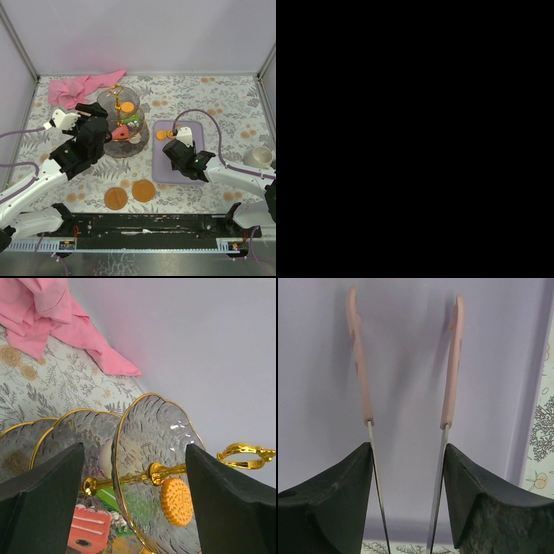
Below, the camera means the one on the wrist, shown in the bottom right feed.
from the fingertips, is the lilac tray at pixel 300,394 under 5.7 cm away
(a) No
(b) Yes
a

